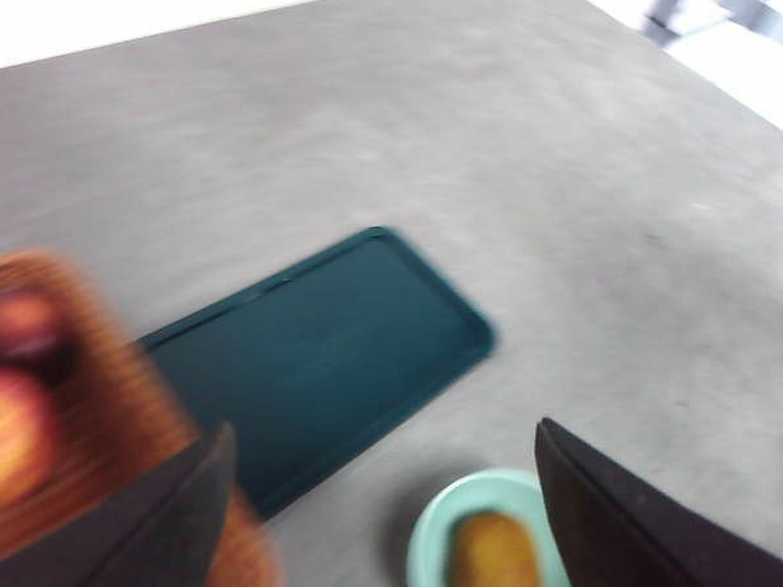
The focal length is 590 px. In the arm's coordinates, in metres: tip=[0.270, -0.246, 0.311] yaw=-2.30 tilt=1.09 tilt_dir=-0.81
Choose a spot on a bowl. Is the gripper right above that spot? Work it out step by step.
Bowl: pixel (427, 546)
Going straight down, the gripper lands: below the image
Gap right in the image ≈ 0.066 m
Gap up in the image ≈ 0.075 m
Image right, in the arm's axes = (cos(yaw), sin(yaw)) = (cos(-2.30), sin(-2.30)) = (-0.666, -0.746)
Image up, in the arm's axes = (-sin(yaw), cos(yaw)) = (0.746, -0.666)
Move = gap right * image right + gap up * image up = 0.066 * (-0.666, -0.746) + 0.075 * (0.746, -0.666) = (0.012, -0.099) m
New position = tip + move = (0.270, -0.246) + (0.012, -0.099) = (0.282, -0.345) m
Length of the move = sqrt(0.012^2 + (-0.099)^2) = 0.100 m
Lined up (within 0.02 m)? 0.100 >= 0.02, so no
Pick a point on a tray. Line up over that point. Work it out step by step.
Tray: pixel (320, 357)
Going straight down, the gripper lands: below the image
Gap right in the image ≈ -0.014 m
Gap up in the image ≈ 0.210 m
Image right, in the arm's axes = (cos(yaw), sin(yaw)) = (cos(-2.30), sin(-2.30)) = (-0.666, -0.746)
Image up, in the arm's axes = (-sin(yaw), cos(yaw)) = (0.746, -0.666)
Move = gap right * image right + gap up * image up = -0.014 * (-0.666, -0.746) + 0.210 * (0.746, -0.666) = (0.166, -0.129) m
New position = tip + move = (0.270, -0.246) + (0.166, -0.129) = (0.436, -0.375) m
Length of the move = sqrt(0.166^2 + (-0.129)^2) = 0.210 m
Lined up already (within 0.02 m)? 0.210 >= 0.02, so no
